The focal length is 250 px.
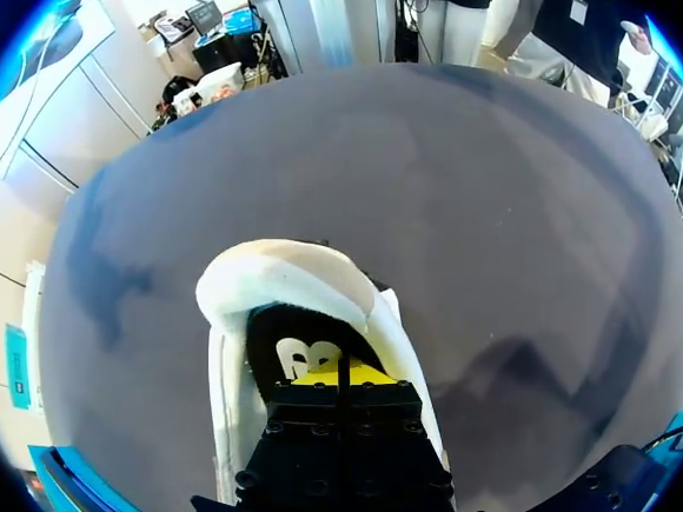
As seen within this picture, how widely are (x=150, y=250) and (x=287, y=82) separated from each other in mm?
297

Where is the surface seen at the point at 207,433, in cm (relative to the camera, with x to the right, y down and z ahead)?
(-11.4, 14.8, 14.7)

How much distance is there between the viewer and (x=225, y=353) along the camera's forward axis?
0.09 metres

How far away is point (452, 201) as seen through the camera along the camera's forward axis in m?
0.19

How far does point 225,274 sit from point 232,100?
15.00 inches

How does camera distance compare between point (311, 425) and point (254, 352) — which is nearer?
point (311, 425)

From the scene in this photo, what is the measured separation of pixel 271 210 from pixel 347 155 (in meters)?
0.09

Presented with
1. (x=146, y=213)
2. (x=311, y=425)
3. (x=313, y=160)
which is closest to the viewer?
(x=311, y=425)

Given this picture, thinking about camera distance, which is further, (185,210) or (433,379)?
(185,210)

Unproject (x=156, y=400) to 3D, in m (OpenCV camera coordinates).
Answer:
(-0.183, 0.140, 0.162)

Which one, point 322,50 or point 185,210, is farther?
point 322,50

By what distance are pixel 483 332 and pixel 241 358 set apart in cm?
15.4

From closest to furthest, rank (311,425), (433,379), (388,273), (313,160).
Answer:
(311,425)
(433,379)
(388,273)
(313,160)

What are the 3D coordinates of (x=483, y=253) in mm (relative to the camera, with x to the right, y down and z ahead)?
(109, -2, 170)

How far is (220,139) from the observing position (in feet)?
0.89

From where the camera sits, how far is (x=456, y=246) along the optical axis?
0.18m

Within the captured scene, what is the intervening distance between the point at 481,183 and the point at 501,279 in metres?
0.09

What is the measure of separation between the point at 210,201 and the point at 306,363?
0.21 meters

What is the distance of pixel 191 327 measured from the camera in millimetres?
184

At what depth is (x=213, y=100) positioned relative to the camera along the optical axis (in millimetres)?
1557

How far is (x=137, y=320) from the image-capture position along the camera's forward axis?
0.20 m

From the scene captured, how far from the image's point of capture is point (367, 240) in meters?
0.19

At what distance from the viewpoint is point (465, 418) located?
0.13 metres
